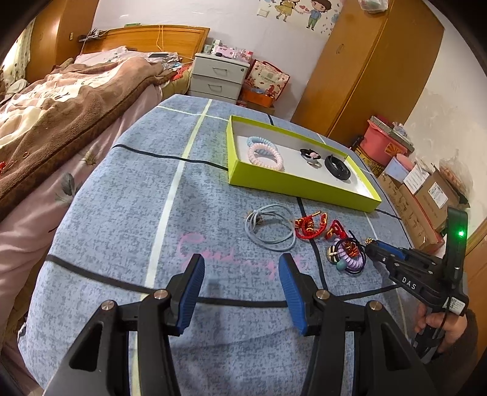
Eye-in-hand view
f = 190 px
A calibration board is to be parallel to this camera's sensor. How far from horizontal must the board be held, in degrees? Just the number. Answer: 49
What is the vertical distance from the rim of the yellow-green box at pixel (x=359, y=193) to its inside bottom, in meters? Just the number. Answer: 0.030
